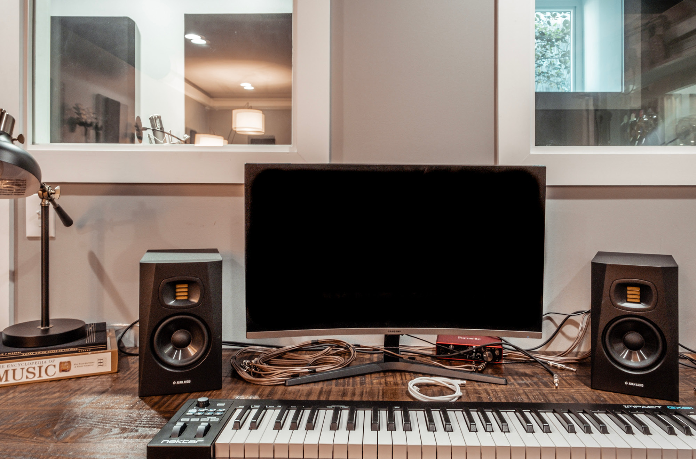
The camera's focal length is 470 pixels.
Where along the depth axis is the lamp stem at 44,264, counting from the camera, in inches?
42.0 inches
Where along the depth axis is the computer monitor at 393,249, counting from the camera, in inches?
40.9 inches
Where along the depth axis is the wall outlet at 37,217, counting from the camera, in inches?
47.1 inches
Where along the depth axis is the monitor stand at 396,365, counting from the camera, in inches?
41.1 inches
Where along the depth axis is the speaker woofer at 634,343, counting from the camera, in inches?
37.8 inches
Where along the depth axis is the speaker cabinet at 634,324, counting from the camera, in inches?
37.8 inches
